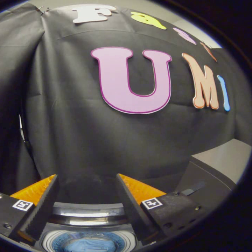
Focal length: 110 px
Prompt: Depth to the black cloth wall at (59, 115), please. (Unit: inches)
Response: It's roughly 11.6 inches from the lens.

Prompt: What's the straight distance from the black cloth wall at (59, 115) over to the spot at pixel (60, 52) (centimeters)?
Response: 25.0 centimeters

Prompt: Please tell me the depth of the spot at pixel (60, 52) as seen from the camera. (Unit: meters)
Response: Around 0.259 meters.

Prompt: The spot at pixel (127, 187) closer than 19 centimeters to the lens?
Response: yes

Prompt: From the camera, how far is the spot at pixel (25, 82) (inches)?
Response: It's about 9.1 inches away.

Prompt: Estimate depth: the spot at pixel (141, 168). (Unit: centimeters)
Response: Estimated at 34.9 centimeters.

